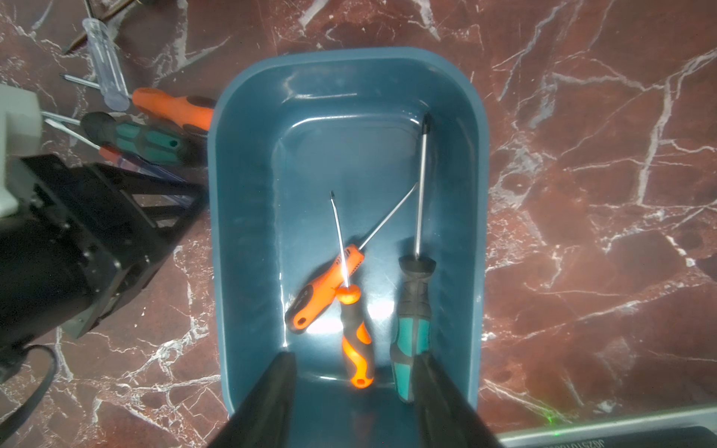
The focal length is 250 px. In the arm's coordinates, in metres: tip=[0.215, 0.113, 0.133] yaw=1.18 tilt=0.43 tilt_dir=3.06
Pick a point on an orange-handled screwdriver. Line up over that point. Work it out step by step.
Orange-handled screwdriver: pixel (317, 294)
Going straight down, the gripper lands at: (373, 276)
Error right in the picture ≈ -0.044 m
Error up in the picture ≈ -0.009 m
Picture right, in the arm's axes = (cos(yaw), sin(yaw)) = (cos(1.18), sin(1.18)) = (0.381, 0.925)
Picture up, in the arm's axes = (-sin(yaw), cos(yaw)) = (-0.925, 0.381)
Move = error right × picture right + error up × picture up = -0.044 × (0.381, 0.925) + (-0.009) × (-0.925, 0.381) = (-0.008, -0.044) m
Goal = tip + move = (0.215, 0.113) + (-0.008, -0.044) = (0.207, 0.069) m
Distance to move = √((-0.008)² + (-0.044)²) = 0.045 m
Already lined up (within 0.02 m)? 0.045 ≥ 0.02, so no
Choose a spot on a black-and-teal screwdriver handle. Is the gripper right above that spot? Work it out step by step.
Black-and-teal screwdriver handle: pixel (412, 342)
Going straight down, the gripper lands at: (373, 276)
Error right in the picture ≈ 0.030 m
Error up in the picture ≈ -0.039 m
Picture right, in the arm's axes = (cos(yaw), sin(yaw)) = (cos(1.18), sin(1.18)) = (0.381, 0.925)
Picture up, in the arm's axes = (-sin(yaw), cos(yaw)) = (-0.925, 0.381)
Move = error right × picture right + error up × picture up = 0.030 × (0.381, 0.925) + (-0.039) × (-0.925, 0.381) = (0.048, 0.013) m
Goal = tip + move = (0.215, 0.113) + (0.048, 0.013) = (0.263, 0.126) m
Distance to move = √(0.048² + 0.013²) = 0.050 m
Lined up (within 0.02 m)? 0.050 ≥ 0.02, so no
